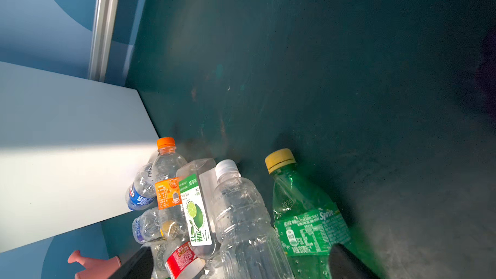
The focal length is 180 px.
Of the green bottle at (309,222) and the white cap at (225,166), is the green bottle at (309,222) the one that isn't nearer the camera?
No.
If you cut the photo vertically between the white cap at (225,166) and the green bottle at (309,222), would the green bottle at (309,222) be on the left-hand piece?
No.
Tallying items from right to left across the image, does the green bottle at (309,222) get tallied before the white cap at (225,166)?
Yes.
